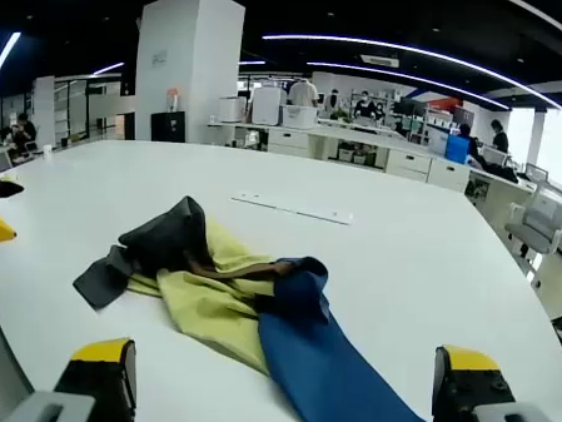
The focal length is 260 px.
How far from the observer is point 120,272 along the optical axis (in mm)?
308

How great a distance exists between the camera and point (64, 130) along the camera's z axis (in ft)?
13.45

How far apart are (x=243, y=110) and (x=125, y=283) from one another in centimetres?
253.8

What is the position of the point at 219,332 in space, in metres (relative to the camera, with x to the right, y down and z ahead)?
(-0.066, 0.131, 0.259)

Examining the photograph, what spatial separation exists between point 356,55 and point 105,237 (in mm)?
6265

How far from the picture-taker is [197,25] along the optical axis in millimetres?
2081

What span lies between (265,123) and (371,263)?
7.266 ft

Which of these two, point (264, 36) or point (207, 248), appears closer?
point (207, 248)

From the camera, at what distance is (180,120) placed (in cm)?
243.1

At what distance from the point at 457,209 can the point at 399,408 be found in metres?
0.77

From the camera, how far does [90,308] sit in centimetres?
25.5

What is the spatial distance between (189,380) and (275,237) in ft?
1.01

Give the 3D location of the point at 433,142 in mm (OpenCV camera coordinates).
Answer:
(1634, -754, 2436)

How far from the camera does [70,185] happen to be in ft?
2.17

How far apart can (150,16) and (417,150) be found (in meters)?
3.23

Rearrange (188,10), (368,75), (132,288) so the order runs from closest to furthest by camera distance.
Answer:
(132,288) → (188,10) → (368,75)

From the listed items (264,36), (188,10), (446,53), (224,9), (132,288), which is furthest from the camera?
(264,36)

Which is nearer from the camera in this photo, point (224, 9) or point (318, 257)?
point (318, 257)

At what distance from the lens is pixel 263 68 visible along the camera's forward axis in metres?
5.54

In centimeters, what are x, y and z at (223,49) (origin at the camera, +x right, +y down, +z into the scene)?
(-64.9, -184.9, 256.0)

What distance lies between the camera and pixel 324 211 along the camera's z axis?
0.61 metres

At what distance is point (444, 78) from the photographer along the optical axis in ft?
15.91

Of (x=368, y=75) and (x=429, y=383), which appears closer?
(x=429, y=383)
